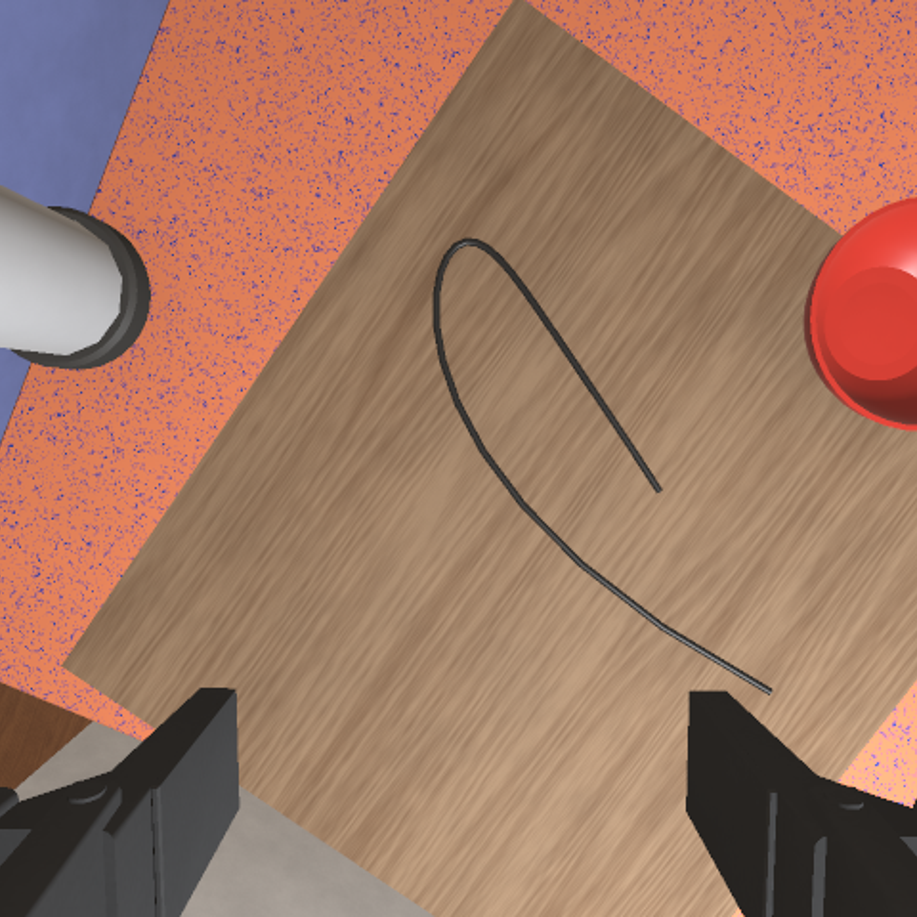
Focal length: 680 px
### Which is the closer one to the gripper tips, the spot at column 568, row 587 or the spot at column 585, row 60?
spot at column 568, row 587

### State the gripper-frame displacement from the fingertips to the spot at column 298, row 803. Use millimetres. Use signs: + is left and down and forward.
(+101, +183, +280)

